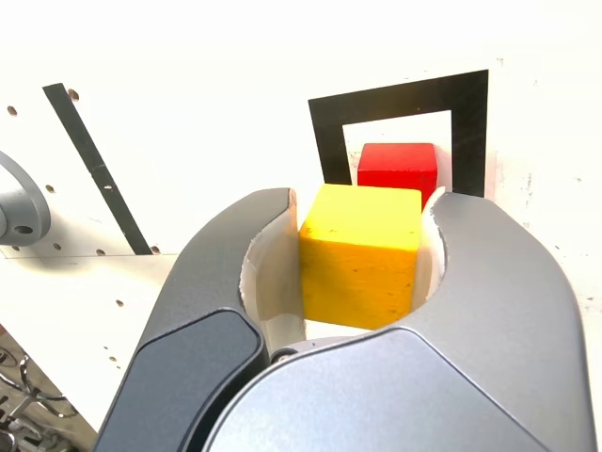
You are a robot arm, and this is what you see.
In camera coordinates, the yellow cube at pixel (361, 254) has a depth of 11 cm.
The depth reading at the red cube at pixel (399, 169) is 19 cm.
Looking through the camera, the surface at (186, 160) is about 26 cm away.
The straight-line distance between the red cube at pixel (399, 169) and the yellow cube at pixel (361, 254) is 9 cm.
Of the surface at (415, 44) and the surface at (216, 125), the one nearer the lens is the surface at (415, 44).
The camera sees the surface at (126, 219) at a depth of 31 cm.
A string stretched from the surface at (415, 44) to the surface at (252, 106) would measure 10 cm.
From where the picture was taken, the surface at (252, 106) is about 23 cm away.
